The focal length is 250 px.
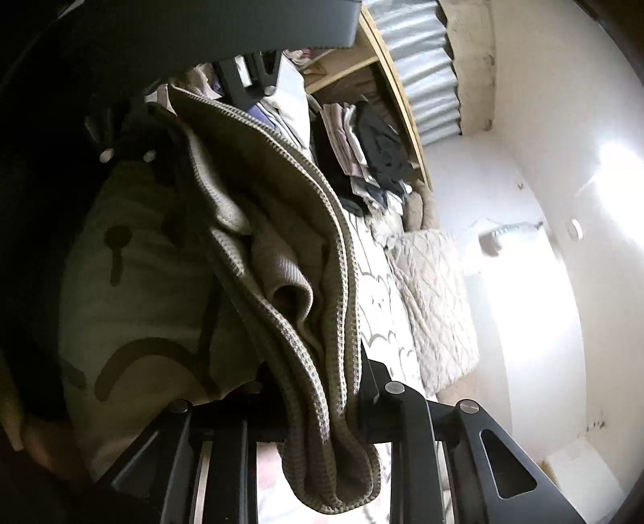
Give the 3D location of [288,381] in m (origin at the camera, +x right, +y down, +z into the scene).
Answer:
(-0.011, 0.033, 0.073)

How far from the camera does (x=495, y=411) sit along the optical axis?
1000 mm

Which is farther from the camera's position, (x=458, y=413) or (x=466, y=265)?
(x=466, y=265)

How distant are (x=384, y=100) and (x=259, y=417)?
944 mm

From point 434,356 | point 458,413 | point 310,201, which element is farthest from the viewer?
point 434,356

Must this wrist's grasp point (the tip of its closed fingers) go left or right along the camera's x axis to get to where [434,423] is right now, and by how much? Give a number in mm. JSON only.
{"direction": "right", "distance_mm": 33}

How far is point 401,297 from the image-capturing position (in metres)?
0.916

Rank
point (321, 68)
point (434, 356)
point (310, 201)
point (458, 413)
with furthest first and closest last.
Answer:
point (434, 356) > point (321, 68) > point (310, 201) > point (458, 413)

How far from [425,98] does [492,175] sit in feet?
2.050

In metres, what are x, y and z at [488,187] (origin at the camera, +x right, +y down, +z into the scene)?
(0.988, -0.539, 1.190)

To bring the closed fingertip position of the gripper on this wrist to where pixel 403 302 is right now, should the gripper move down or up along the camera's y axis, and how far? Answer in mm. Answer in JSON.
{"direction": "down", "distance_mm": 61}

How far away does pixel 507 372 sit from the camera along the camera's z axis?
101.8cm

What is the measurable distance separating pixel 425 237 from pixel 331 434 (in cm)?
103.3

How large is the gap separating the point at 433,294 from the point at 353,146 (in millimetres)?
659

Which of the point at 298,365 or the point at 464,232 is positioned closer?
the point at 298,365

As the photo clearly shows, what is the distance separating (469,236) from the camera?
4.032ft

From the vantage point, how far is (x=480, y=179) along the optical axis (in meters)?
1.216

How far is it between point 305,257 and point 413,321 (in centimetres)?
88.6

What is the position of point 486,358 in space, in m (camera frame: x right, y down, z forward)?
(0.883, 0.441, 1.091)

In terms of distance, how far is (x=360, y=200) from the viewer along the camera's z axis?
0.664 metres

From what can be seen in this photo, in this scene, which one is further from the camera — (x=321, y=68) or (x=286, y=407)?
(x=321, y=68)

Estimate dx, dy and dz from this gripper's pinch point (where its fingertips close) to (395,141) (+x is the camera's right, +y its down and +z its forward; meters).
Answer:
(0.214, -0.440, 0.514)

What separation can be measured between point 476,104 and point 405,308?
4.077ft

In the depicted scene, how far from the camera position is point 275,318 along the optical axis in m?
0.073

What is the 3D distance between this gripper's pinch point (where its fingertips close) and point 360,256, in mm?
507

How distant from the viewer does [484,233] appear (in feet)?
3.890

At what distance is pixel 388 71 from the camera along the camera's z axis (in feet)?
1.804
